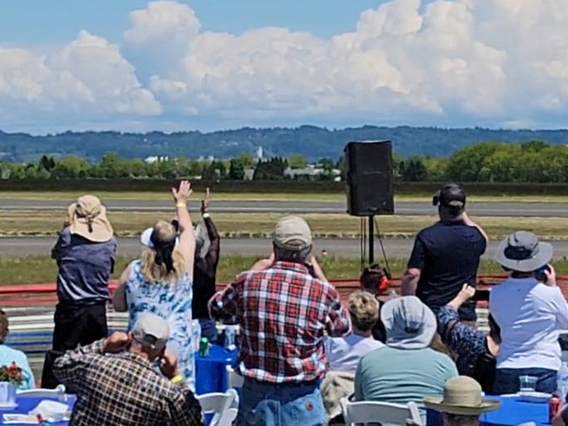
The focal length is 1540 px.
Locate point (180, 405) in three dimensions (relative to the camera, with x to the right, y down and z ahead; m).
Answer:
(-0.51, 0.96, 7.68)

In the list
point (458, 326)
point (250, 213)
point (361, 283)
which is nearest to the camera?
point (458, 326)

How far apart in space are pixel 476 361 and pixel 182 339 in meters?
2.20

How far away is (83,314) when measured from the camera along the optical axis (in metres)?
11.2

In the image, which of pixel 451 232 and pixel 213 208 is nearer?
pixel 451 232

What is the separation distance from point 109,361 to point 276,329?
853mm

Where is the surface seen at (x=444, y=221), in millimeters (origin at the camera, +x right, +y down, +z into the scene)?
(1236, 64, 12226)

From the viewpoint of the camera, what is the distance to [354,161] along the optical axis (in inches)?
751

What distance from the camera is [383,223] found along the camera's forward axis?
5273 centimetres

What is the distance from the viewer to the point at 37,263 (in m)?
32.1

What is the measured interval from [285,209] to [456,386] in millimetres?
54448

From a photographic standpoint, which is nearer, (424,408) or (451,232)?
(424,408)

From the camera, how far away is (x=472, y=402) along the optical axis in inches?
301

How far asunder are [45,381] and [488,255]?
24.9m

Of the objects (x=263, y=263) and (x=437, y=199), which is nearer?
(x=263, y=263)

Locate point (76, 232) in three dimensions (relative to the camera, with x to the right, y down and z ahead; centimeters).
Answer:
(-149, 14, 1106)

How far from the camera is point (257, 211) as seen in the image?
199ft

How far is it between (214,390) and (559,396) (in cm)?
346

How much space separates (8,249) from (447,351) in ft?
86.3

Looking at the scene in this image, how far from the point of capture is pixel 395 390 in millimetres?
8850

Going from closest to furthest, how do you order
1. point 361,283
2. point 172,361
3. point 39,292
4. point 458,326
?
point 172,361, point 458,326, point 361,283, point 39,292

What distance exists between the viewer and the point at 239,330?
26.0ft

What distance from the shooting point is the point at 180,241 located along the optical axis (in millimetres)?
10071
